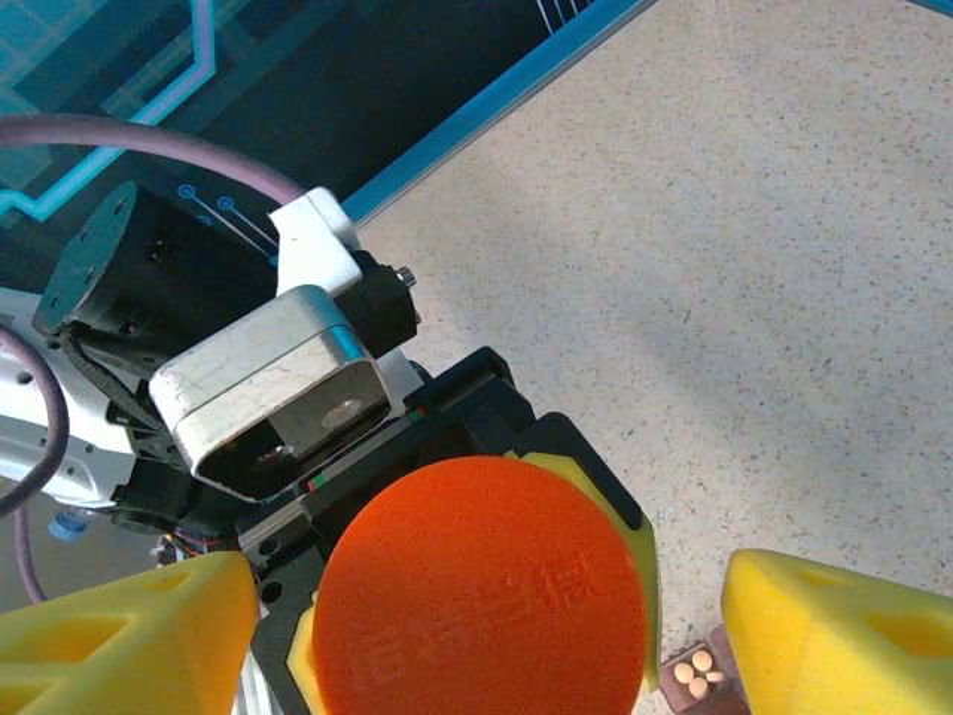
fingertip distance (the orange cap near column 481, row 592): 1 cm.
